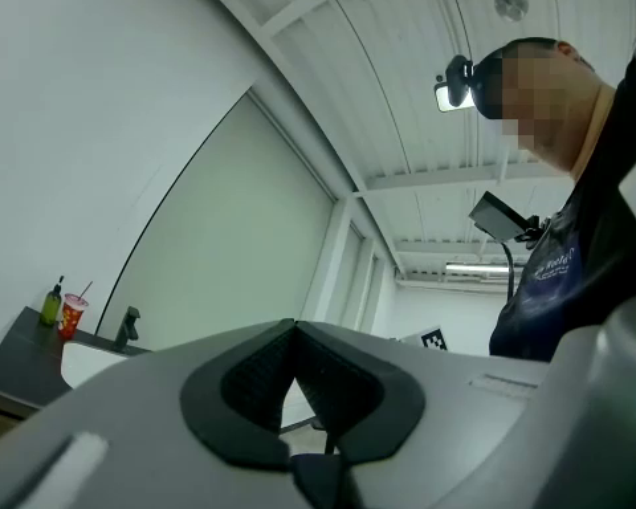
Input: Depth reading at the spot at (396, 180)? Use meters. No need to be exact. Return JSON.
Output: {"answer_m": 2.2}
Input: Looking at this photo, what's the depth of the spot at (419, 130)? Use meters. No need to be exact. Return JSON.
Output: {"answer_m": 1.6}
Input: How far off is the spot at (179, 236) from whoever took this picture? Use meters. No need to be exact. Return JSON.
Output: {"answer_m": 0.9}
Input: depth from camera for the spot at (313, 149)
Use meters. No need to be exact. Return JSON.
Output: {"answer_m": 1.7}
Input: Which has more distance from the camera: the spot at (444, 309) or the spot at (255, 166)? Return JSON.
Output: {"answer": "spot at (444, 309)"}
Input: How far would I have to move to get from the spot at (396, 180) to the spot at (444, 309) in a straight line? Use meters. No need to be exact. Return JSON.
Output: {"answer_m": 3.5}
